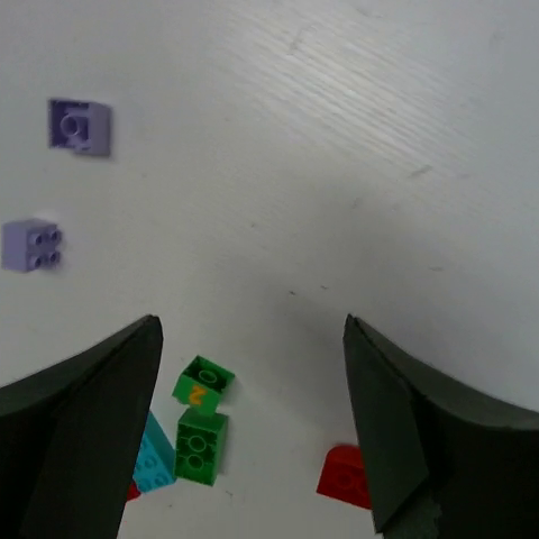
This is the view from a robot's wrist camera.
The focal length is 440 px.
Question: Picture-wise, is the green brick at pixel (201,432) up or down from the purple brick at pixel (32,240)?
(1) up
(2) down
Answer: (2) down

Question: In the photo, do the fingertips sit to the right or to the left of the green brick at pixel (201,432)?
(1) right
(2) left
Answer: (1) right

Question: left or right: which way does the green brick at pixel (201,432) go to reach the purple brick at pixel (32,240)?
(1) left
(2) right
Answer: (1) left

